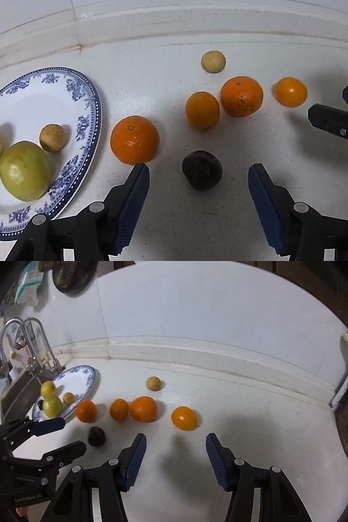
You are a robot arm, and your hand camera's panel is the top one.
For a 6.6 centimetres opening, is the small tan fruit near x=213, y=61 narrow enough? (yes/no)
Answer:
yes
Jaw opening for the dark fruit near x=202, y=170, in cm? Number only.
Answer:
2.7
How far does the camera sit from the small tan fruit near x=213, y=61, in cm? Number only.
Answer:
23.1
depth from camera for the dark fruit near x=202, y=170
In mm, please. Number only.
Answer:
144
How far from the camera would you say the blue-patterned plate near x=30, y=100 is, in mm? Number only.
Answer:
196
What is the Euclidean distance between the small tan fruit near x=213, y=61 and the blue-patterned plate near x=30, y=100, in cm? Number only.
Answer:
22.9
